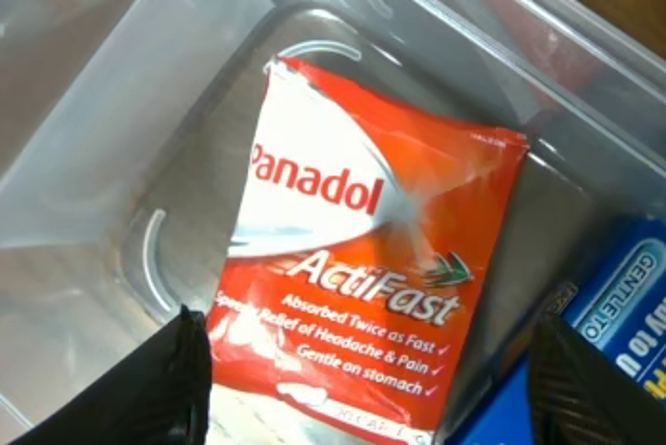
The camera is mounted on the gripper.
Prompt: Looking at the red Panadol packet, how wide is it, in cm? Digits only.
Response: 6.3

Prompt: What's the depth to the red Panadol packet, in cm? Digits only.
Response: 15.6

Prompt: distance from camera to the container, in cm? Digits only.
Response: 15.7

